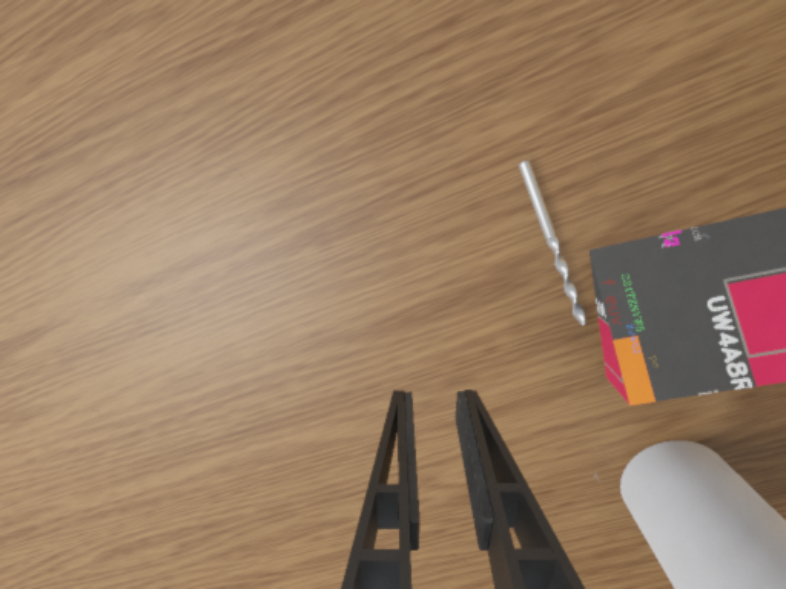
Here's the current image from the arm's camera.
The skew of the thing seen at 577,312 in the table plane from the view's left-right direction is 66°.
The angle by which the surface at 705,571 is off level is 90°.
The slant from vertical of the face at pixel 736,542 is 0°.
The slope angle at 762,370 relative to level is 22°.
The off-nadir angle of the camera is 17°.
